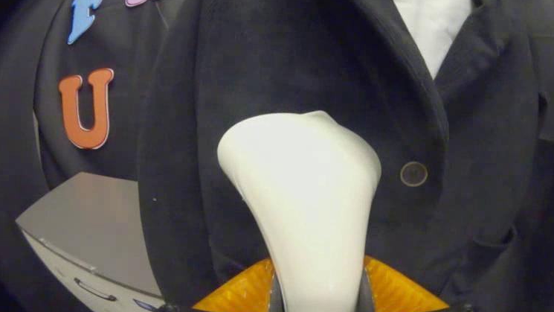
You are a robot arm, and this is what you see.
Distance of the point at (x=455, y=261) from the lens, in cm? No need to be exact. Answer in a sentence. It's about 17 cm away.
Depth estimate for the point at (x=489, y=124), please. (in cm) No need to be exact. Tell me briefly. 14 cm from the camera.
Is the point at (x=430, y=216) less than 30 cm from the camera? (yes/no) yes
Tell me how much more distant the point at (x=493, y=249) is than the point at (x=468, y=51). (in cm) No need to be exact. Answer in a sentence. The point at (x=493, y=249) is 4 cm farther back.
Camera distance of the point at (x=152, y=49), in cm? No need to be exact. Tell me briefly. Estimated at 56 cm.
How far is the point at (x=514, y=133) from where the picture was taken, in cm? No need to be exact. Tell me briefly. 14 cm.
